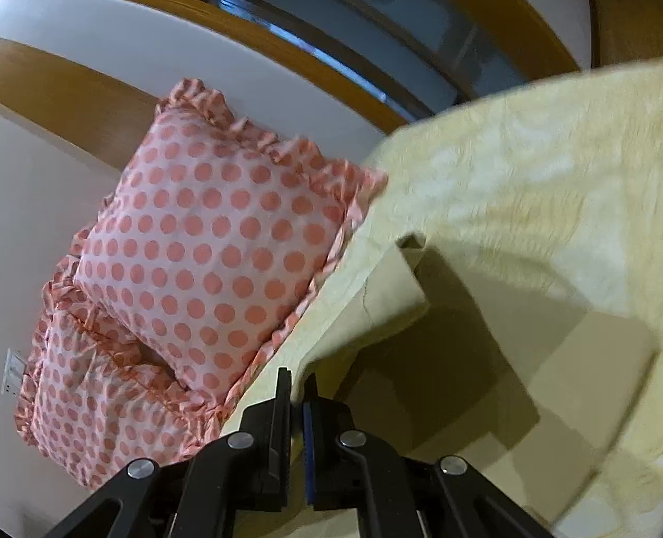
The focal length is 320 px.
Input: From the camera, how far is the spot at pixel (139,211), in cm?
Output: 41.8 centimeters
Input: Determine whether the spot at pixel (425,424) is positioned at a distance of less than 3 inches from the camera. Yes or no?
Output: no
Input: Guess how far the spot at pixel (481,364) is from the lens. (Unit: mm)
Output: 137 millimeters
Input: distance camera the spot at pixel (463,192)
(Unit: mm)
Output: 231 millimeters
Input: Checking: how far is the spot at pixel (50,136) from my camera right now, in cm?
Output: 45.6 centimeters
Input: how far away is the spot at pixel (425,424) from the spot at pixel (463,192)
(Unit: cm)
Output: 17.1 centimeters
